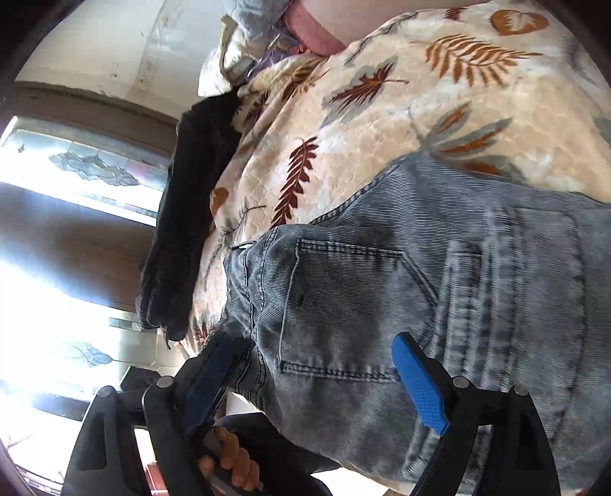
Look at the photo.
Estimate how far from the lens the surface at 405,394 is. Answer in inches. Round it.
5 in
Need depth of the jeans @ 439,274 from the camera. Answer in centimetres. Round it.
14 cm
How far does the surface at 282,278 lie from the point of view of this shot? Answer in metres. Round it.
0.20 m
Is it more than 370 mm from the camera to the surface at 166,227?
yes
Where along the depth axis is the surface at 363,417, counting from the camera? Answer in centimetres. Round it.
15 cm
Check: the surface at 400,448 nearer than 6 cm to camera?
no
